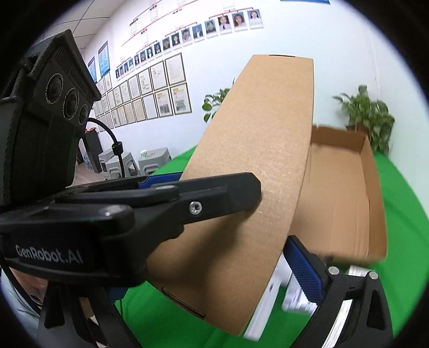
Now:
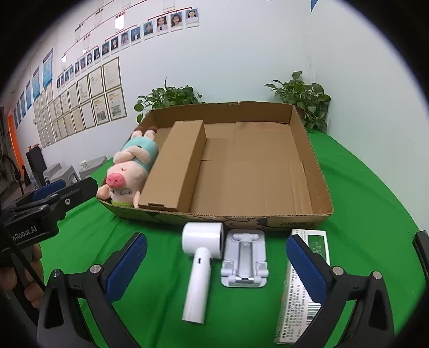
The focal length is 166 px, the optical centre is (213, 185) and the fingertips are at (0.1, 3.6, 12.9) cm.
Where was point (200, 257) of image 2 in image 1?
[273, 287]
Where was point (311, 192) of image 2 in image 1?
[371, 231]
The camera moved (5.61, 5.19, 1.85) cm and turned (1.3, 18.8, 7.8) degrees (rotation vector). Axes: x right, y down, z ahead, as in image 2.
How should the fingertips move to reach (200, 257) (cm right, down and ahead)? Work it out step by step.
Match in image 1: (273, 287)
Lens distortion: too large to triangulate
Depth ≈ 20.2 cm
Right of the camera ≈ -1.7 cm
Down from the camera ≈ 9.5 cm
From the fingertips = (right, down, depth) − fingertips = (-1.7, 9.5, 20.2) − (0.1, 3.6, 12.9) = (-1.8, 5.9, 7.3) cm
Between the fingers? no
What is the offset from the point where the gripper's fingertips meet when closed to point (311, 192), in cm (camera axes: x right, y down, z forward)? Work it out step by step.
Match in image 1: (371, 231)
Lens distortion: too large to triangulate
Depth ≈ 28.6 cm
Right of the camera ≈ 19.2 cm
Down from the camera ≈ 1.5 cm
From the fingertips = (right, down, depth) − fingertips = (19.2, 1.5, 28.6) − (0.1, 3.6, 12.9) = (19.1, -2.1, 15.7) cm
Between the fingers? no
